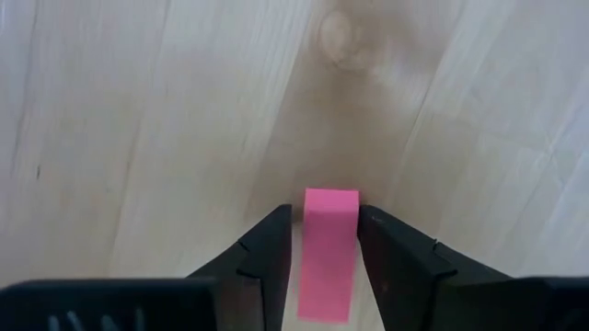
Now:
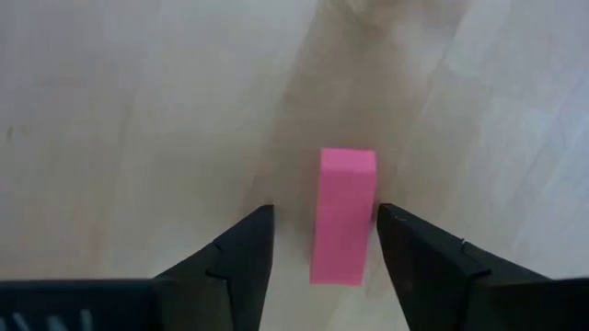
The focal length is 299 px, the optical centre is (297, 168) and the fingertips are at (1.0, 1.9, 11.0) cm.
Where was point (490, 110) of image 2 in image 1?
[478, 150]
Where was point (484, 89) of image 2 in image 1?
[470, 128]
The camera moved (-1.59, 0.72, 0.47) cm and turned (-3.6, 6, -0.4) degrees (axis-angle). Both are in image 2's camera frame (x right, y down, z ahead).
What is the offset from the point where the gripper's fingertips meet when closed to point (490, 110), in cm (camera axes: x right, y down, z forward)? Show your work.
In image 1: (478, 150)
Lens distortion: small
Without the rotation = (478, 150) rotated by (3.6, -6, 0.4) degrees = (439, 134)
Disparity in x = 439 − 490 = -51 px
Pixels from centre = 439 − 297 = 142 px
Depth = (focal length × move right − pixels from centre × move ahead) ÷ disparity = (299 × (-1.59) − 142 × 0.47) ÷ (-51) = (-475.41 − 66.74) ÷ (-51) = -542.15 ÷ (-51) = 10.6 cm
Right of the camera ≈ 7.0 cm
Down from the camera ≈ -2.1 cm
Offset = (right, down, depth) − fingertips = (7.0, -2.1, 10.6) − (1.0, 1.9, 11.0) = (6.0, -4.0, -0.4) cm
Between the fingers? no
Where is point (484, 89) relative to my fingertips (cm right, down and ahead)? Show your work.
In image 1: (470, 128)
Lens distortion: small
Without the rotation = (470, 128) rotated by (3.6, -6, 0.4) degrees = (432, 112)
Disparity in x = 432 − 484 = -52 px
Pixels from centre = 432 − 297 = 135 px
Depth = (focal length × move right − pixels from centre × move ahead) ÷ disparity = (299 × (-1.59) − 135 × 0.47) ÷ (-52) = (-475.41 − 63.45) ÷ (-52) = -538.86 ÷ (-52) = 10.4 cm
Right of the camera = (x − centre x) × depth ÷ focal length = (484 − 297) × 10.4 ÷ 299 = 6.5 cm
Down from the camera = (y − centre y) × depth ÷ focal length = (89 − 168) × 10.4 ÷ 299 = -2.7 cm
Offset = (right, down, depth) − fingertips = (6.5, -2.7, 10.4) − (1.0, 1.9, 11.0) = (5.5, -4.6, -0.6) cm
Between the fingers? no
